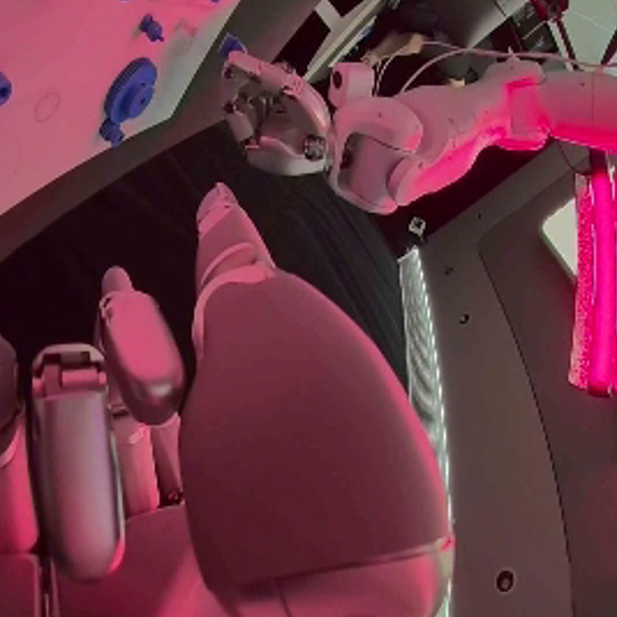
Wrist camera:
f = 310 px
**Question:** Has the spot at (x=285, y=220) got more than 200 centimetres of space between it and the camera?
**Answer:** No.

**Question:** What's the depth to the spot at (x=31, y=130)? Tell me briefly.
**Answer:** Its depth is about 14.7 centimetres.

**Question:** Along the viewing direction, how far away is the spot at (x=396, y=255)? Tell me briefly.
**Answer:** Approximately 282.8 centimetres.

